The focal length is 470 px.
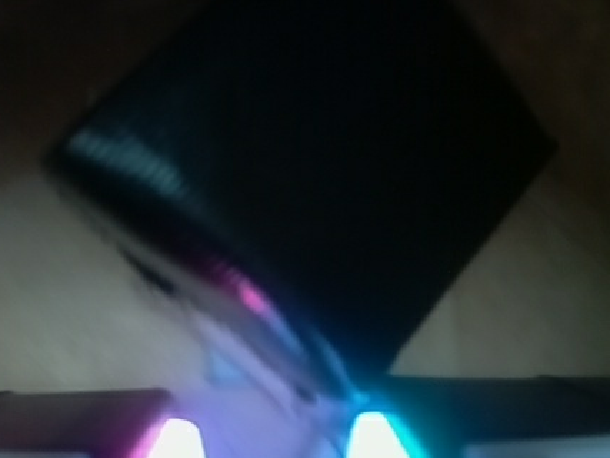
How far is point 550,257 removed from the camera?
0.083 m

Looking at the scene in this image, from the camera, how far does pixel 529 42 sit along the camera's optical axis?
0.277 feet

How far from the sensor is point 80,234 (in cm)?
6.7

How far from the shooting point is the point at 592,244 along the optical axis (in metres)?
0.086

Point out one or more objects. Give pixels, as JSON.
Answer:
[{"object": "black box", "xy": [322, 150]}]

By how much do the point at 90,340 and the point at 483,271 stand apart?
0.062 meters

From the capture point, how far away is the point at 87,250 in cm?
6.7

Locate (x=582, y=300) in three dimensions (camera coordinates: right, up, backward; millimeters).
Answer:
(47, -12, -82)

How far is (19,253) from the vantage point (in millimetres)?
65

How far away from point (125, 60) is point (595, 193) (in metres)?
0.085

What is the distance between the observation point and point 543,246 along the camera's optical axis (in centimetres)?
8.3

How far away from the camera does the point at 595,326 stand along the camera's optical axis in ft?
0.265

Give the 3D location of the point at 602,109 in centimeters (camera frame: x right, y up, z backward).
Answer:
(5.2, 2.1, -8.6)

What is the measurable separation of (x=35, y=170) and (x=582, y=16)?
94mm

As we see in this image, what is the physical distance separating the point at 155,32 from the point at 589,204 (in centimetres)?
8.2
